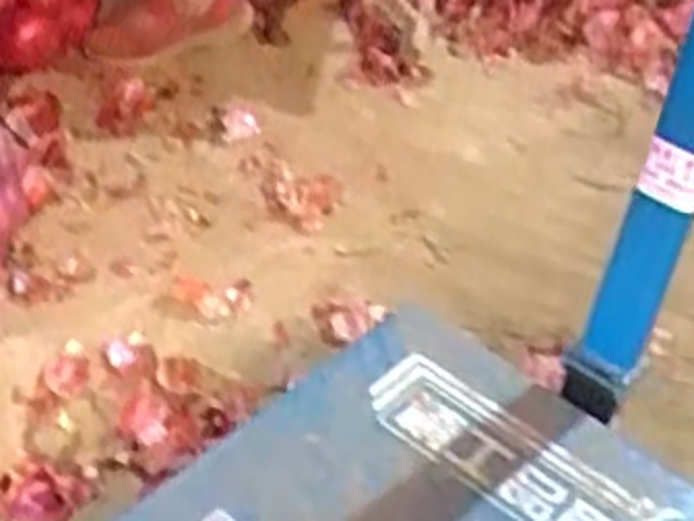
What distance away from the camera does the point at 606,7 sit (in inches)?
84.26

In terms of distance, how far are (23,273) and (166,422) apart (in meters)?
0.310

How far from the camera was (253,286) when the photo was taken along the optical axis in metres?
1.471

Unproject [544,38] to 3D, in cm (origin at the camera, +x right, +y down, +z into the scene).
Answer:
(35.4, -40.1, 216.6)

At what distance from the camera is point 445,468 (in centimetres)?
111.1

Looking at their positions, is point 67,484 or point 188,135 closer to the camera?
point 67,484

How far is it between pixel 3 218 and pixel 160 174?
0.380m

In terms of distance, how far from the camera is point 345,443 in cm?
112.4

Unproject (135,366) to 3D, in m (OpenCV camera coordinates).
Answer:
(-0.245, 0.123, 1.334)

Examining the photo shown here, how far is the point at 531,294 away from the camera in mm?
1561

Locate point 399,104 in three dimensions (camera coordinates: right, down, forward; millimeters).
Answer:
(84, -252, 1906)

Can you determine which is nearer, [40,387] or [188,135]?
[40,387]

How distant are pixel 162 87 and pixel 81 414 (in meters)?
0.814

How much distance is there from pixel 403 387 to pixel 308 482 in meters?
0.152

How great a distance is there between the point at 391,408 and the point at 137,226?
1.841 ft

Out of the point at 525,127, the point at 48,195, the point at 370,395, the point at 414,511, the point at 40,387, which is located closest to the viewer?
the point at 414,511

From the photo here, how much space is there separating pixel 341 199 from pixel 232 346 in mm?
329

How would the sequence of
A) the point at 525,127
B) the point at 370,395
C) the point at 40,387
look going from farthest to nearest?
1. the point at 525,127
2. the point at 40,387
3. the point at 370,395

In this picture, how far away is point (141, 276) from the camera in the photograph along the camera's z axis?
58.65 inches

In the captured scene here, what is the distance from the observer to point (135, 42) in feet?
7.229

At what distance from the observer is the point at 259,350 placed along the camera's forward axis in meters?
1.394

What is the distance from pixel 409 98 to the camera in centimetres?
191.4
